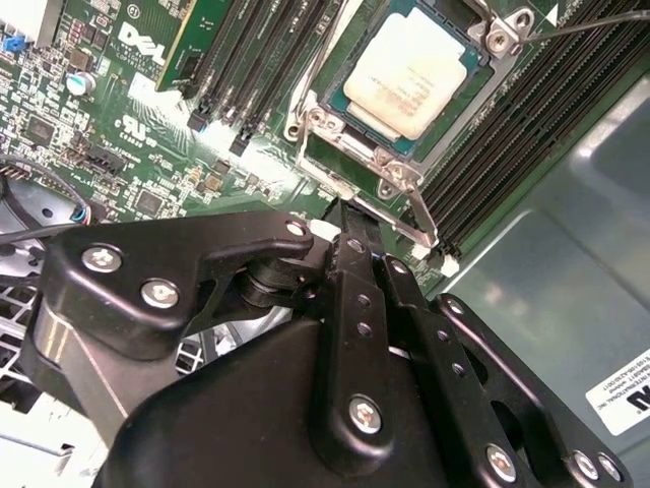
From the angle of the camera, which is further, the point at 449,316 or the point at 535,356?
the point at 535,356

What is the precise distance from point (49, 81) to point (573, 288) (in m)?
0.244

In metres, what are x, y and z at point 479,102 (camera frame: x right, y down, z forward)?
(0.072, -0.065, 0.185)

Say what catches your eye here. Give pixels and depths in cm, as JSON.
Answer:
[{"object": "locking lever", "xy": [421, 219], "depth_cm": 20.5}, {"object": "lowered cpu cover", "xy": [386, 161], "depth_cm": 19.5}]

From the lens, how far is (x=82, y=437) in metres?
0.180

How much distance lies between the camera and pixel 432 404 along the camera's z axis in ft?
0.257

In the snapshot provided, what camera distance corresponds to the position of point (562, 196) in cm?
19.1

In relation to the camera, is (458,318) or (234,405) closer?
(234,405)

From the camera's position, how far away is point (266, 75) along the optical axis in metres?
0.177

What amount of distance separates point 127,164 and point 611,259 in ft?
0.720

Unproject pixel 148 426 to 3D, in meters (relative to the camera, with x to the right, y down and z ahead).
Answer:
(-0.023, 0.024, 0.052)

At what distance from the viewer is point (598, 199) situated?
0.568 ft

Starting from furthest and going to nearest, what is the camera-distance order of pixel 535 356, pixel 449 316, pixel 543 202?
pixel 543 202 → pixel 535 356 → pixel 449 316

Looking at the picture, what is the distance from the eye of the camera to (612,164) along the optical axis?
178mm

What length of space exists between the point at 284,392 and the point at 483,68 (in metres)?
0.169

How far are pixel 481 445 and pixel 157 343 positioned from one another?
57 mm

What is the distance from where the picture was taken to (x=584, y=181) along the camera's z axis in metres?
0.185

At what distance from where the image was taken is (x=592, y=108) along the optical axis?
188mm
